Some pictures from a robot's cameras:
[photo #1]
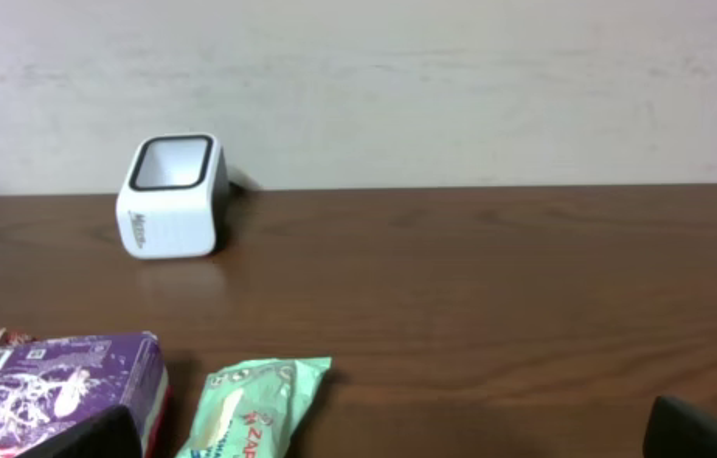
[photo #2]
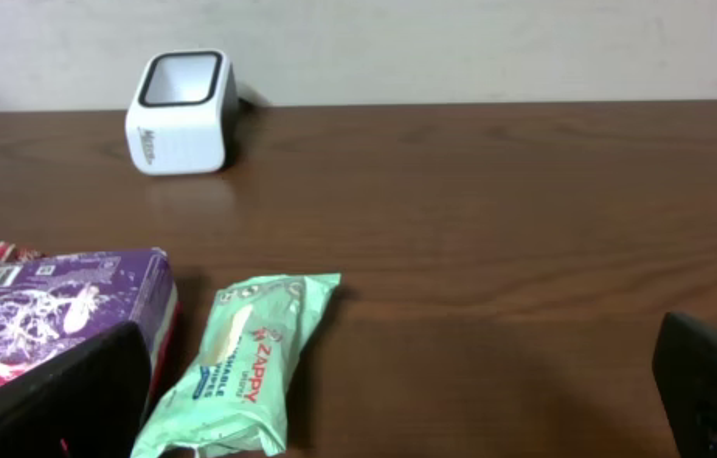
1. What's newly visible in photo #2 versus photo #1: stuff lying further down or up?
down
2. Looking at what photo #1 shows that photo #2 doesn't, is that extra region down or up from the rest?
up
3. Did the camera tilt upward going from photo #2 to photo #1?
yes
